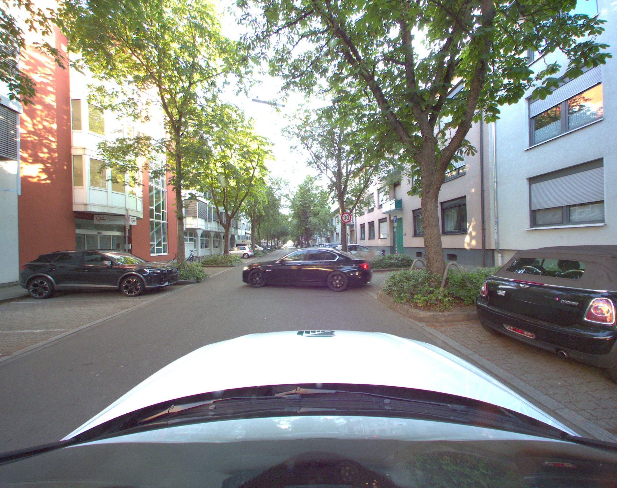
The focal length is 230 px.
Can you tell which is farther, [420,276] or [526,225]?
[526,225]

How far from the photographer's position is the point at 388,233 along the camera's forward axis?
2129cm

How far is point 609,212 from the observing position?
6521 mm

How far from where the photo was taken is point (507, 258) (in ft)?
11.8

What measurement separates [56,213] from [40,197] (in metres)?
0.94

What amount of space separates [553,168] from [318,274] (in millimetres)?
8760

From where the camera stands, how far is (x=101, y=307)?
631cm

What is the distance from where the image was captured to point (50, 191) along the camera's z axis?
10.7 meters

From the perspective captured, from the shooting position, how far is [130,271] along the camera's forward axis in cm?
758

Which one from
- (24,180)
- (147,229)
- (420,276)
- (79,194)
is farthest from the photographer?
(147,229)

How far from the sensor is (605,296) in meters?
2.40

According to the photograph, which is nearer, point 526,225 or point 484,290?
point 484,290

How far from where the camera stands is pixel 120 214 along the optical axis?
13415mm

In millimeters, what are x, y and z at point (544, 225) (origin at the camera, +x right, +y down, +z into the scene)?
(8350, -623, 8309)

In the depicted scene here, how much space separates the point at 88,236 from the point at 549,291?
22.5 metres

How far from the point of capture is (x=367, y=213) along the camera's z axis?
88.3 ft

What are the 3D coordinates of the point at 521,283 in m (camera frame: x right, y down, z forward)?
(2.76, 0.53, 3.05)

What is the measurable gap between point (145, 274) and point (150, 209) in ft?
46.2

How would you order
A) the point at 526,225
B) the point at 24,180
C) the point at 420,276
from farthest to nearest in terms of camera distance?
the point at 24,180
the point at 526,225
the point at 420,276

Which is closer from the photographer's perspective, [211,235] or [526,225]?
[526,225]

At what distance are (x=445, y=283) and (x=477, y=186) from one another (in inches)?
315

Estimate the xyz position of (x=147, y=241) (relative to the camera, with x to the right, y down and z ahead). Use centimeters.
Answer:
(-1280, -10, 1786)

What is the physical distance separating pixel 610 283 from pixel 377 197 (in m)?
22.1
